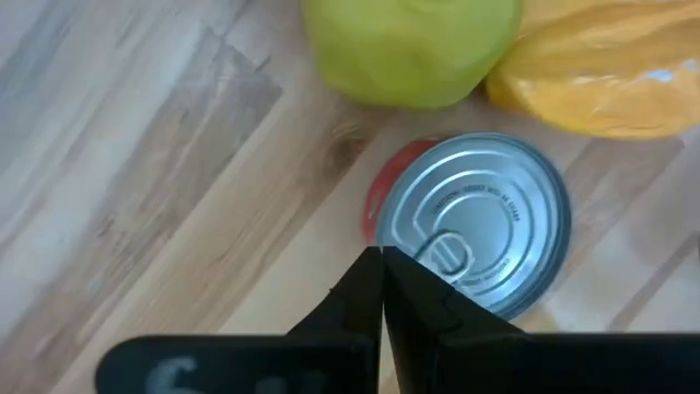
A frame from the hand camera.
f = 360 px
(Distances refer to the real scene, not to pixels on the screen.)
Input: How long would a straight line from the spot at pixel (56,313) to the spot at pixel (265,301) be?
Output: about 3.6 inches
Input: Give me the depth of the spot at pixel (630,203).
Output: about 7.5 inches
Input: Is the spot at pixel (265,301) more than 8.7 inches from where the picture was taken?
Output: no
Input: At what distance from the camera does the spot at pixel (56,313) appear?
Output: about 6.2 inches
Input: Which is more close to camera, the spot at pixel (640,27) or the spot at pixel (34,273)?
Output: the spot at pixel (640,27)
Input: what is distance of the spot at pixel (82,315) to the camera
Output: about 6.3 inches
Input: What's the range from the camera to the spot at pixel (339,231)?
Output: about 6.7 inches
